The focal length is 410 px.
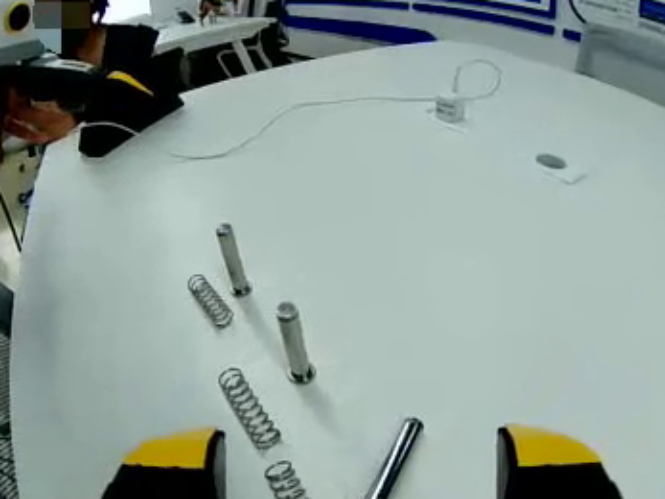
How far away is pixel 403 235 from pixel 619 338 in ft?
0.641

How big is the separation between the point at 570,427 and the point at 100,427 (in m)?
0.283

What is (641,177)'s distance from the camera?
399mm

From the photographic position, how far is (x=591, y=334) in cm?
23.3

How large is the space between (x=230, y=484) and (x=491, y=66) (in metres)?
0.965

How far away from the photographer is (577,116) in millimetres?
564

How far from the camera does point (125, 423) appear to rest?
212mm

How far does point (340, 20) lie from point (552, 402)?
3929 millimetres

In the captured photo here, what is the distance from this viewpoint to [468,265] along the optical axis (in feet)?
0.992

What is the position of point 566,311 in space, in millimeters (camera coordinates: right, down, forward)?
(167, 46, 253)

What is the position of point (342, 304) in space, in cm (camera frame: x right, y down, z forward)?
(0.7, 3.8, 28.2)

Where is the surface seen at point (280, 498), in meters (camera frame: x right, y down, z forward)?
(-0.028, 0.125, 0.176)

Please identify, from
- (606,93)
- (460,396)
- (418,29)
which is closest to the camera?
(460,396)

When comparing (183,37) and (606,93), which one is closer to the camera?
(606,93)

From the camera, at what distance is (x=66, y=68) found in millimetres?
260

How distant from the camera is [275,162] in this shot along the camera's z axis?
0.472 meters

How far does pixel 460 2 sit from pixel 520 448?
282.9 centimetres

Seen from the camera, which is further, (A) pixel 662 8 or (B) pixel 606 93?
(A) pixel 662 8

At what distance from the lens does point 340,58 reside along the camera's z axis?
36.52 inches

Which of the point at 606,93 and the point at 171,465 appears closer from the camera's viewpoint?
the point at 171,465

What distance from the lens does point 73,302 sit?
0.993ft

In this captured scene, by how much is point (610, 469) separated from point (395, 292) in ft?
0.618

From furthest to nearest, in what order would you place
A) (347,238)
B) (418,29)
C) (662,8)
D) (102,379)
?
(418,29) → (662,8) → (347,238) → (102,379)
